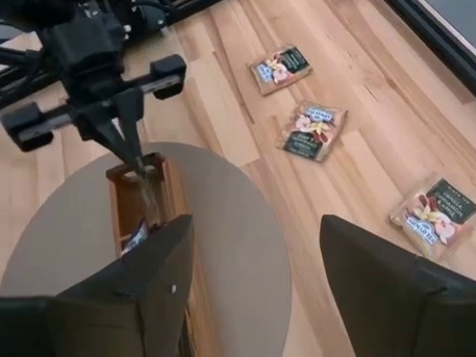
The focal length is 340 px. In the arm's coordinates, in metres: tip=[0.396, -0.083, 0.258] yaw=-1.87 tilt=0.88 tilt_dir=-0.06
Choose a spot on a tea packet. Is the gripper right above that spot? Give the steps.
Tea packet: pixel (437, 217)
Going straight down, the gripper lands at: (313, 310)
Offset right in the image ≈ 0.132 m
Offset up in the image ≈ 0.084 m
Image right, in the arm's axes = (cos(yaw), sin(yaw)) = (cos(-1.87), sin(-1.87)) = (-0.295, -0.956)
Image up, in the arm's axes = (-sin(yaw), cos(yaw)) = (0.956, -0.295)
Move = offset right * image right + offset up * image up = 0.132 * (-0.295, -0.956) + 0.084 * (0.956, -0.295) = (0.041, -0.151) m
New position = tip + move = (0.396, -0.083) + (0.041, -0.151) = (0.437, -0.234) m
Distance to move = sqrt(0.041^2 + (-0.151)^2) = 0.156 m
Lined up (within 0.02 m)? 0.156 >= 0.02, so no
